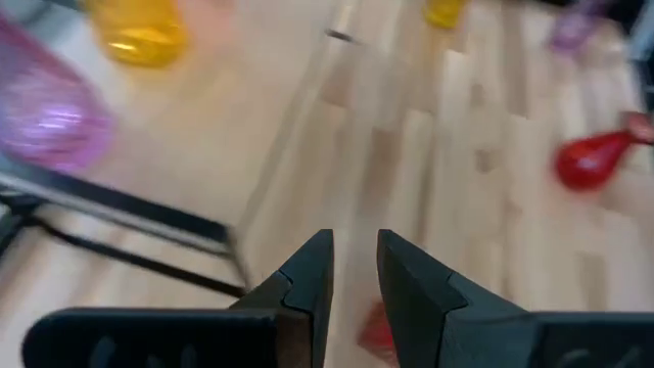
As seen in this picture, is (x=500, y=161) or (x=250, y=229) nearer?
(x=250, y=229)

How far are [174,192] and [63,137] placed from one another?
67mm

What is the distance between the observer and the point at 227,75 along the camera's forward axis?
0.264 m

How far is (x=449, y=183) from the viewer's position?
1.363 feet

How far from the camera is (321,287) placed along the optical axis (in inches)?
2.65

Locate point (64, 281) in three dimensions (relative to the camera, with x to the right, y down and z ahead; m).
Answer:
(-0.252, 0.090, 0.313)

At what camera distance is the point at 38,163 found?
7.52 inches

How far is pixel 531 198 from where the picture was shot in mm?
418

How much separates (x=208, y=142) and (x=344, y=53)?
0.337 meters

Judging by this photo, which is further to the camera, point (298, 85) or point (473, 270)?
point (473, 270)

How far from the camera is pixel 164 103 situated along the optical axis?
0.244 meters

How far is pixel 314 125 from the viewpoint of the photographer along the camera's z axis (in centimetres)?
43.4

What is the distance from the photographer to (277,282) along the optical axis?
69 mm

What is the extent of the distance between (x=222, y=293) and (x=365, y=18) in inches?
18.62

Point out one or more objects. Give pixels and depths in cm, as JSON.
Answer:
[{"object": "pink vase", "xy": [46, 117], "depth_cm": 18.0}]

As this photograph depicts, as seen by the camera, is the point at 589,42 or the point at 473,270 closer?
the point at 473,270

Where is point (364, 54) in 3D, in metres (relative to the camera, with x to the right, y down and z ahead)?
(0.054, -0.203, 0.505)

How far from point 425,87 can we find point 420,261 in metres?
0.456
